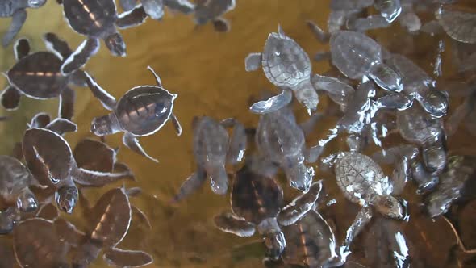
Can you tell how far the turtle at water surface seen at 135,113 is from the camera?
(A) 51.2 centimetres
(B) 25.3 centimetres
(A) 51.2 centimetres

